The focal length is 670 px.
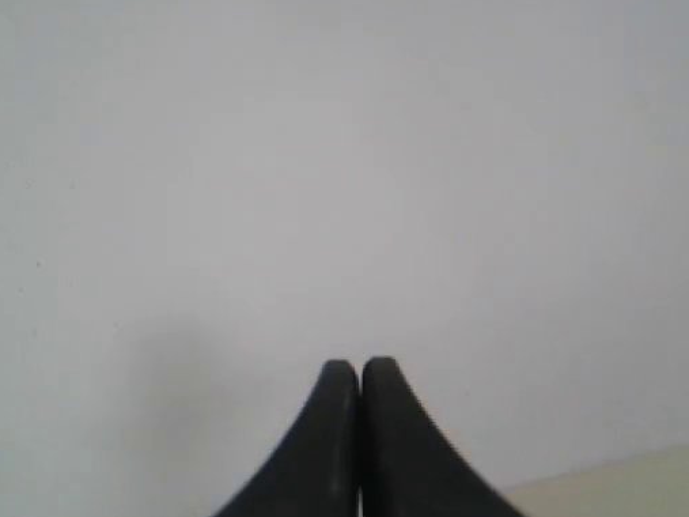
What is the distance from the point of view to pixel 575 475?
2.292ft

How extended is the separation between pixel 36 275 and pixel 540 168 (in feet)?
1.771

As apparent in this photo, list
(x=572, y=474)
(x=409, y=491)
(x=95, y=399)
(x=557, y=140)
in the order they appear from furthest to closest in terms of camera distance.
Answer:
1. (x=95, y=399)
2. (x=572, y=474)
3. (x=557, y=140)
4. (x=409, y=491)

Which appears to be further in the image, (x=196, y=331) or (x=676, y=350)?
(x=196, y=331)

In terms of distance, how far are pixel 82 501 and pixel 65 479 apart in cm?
3.0

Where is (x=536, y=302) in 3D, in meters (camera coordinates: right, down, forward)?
(0.191, 0.044, 0.671)

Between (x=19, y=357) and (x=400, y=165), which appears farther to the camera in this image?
(x=19, y=357)

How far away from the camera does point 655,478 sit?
655mm

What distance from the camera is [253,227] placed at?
696 mm

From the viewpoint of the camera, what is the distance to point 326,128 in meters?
0.669

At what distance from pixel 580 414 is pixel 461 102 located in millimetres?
333

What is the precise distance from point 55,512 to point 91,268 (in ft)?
0.917

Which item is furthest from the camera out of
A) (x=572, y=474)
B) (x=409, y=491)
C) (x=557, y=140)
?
(x=572, y=474)

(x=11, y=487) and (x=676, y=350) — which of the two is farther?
(x=11, y=487)

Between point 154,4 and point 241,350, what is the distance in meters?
0.365

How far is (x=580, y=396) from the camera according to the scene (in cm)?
68.1

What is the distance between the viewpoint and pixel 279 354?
2.347 ft

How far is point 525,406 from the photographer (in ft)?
2.263

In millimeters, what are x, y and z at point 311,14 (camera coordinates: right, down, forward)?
(-32, -240, 651)

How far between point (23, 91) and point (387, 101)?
1.248ft

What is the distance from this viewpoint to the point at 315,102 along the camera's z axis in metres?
0.666

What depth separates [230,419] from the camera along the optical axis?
0.734m

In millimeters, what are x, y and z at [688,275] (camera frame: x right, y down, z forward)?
(331, 16, 648)
